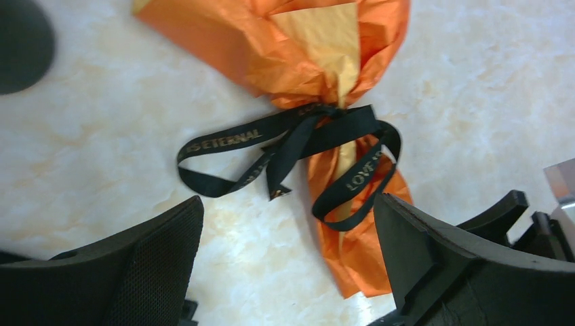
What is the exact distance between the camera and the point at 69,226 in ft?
0.919

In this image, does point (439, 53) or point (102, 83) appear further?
point (439, 53)

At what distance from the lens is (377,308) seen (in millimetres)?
395

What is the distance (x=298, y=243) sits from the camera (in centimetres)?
35.4

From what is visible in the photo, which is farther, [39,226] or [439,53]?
[439,53]

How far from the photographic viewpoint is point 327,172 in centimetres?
30.7

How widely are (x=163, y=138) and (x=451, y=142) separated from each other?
378mm

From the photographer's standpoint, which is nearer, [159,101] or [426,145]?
[159,101]

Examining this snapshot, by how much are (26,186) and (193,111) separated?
0.166 m

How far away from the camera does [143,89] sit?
292 mm

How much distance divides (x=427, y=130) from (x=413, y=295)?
1.121ft

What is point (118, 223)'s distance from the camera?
0.961 feet

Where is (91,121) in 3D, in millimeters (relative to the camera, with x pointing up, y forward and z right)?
(40, 280, -194)

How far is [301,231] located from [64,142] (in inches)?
10.27

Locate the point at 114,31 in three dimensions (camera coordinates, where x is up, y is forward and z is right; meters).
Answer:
(0.127, 0.281, -0.173)

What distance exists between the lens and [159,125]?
29.9 centimetres

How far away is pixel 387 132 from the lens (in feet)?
1.005
